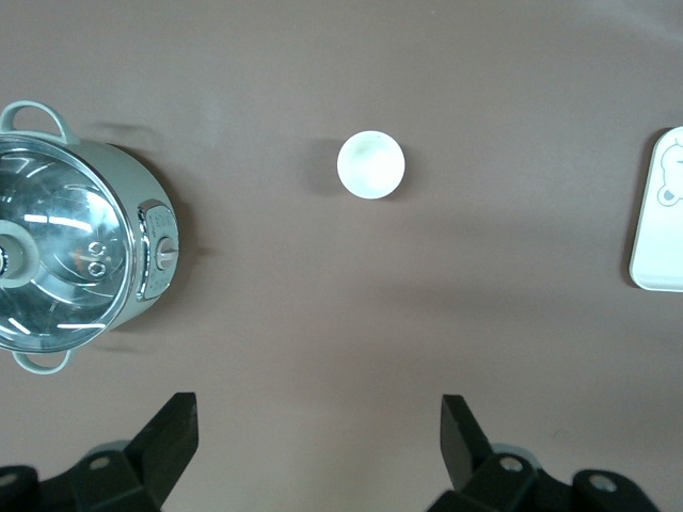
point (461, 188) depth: 56.1cm
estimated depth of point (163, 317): 60.2cm
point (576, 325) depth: 59.6cm
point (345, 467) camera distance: 64.4cm
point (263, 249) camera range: 58.1cm
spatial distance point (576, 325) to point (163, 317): 60.1cm
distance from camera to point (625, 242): 57.2cm
